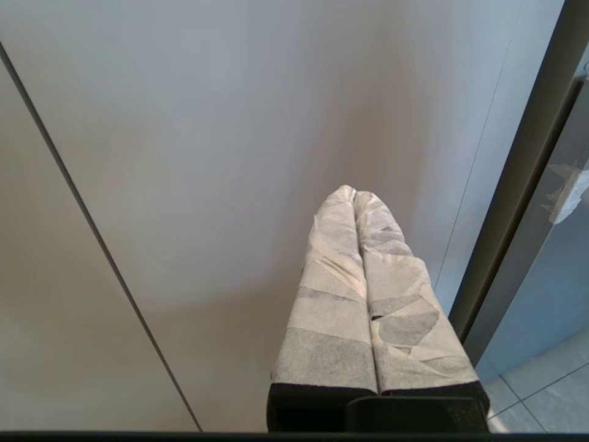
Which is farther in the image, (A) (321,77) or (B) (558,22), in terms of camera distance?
(B) (558,22)

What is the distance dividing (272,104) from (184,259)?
0.195 metres

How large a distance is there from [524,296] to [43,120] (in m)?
0.754

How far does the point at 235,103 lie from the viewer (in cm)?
35.9

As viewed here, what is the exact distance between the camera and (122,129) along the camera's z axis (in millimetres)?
335

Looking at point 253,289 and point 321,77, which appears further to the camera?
point 253,289

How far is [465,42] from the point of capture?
1.370ft

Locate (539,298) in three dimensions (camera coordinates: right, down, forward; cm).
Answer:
(47.3, 15.0, 74.6)

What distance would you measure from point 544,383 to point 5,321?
1.125 metres

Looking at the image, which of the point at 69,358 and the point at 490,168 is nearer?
the point at 69,358

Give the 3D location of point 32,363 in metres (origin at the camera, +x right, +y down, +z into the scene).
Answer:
(-0.289, 0.158, 0.460)

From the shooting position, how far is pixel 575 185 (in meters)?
0.523

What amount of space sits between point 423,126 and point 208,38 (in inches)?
10.41

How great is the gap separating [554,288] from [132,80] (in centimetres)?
79.3

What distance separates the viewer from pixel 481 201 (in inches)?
24.49

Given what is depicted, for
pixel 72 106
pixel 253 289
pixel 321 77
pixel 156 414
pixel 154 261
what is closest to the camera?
pixel 72 106

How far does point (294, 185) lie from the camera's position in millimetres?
443

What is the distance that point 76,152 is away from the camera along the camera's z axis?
1.093ft

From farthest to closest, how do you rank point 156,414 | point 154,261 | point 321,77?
1. point 156,414
2. point 154,261
3. point 321,77

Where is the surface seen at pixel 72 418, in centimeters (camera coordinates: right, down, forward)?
(-29.4, 26.3, 54.8)

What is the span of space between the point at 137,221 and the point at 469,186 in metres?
0.452

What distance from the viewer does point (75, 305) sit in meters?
0.431

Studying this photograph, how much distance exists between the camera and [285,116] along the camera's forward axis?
387 millimetres
